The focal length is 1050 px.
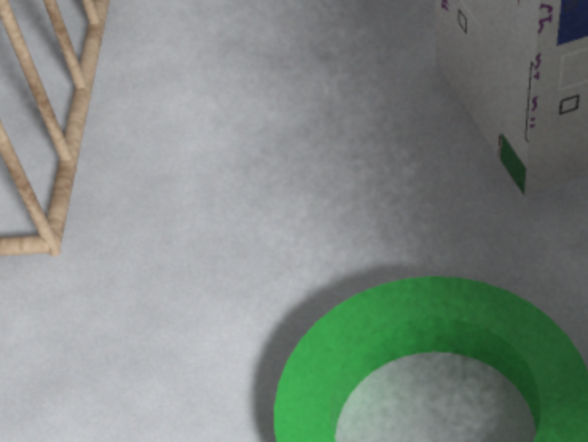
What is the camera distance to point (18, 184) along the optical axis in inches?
17.15

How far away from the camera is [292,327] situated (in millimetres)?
430

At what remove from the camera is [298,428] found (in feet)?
1.220

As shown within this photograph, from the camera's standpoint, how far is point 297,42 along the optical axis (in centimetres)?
54.6

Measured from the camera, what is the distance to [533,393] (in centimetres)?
38.0

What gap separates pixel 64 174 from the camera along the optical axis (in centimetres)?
48.9

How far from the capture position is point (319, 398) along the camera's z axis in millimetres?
379

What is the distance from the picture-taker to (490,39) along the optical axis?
0.442 meters

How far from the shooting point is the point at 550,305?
0.422m
